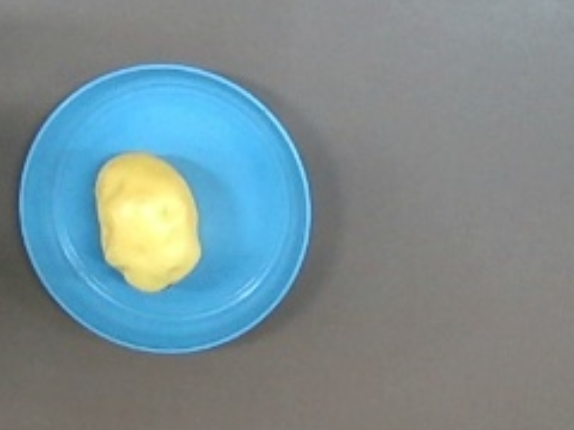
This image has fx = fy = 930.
(1) For a narrow frame that holds only half the photo, left or right, which half should go in so the yellow potato is included?
Solution: left
(2) If this photo were printed across a two-page spread, which page would the yellow potato be on, right or left?
Solution: left
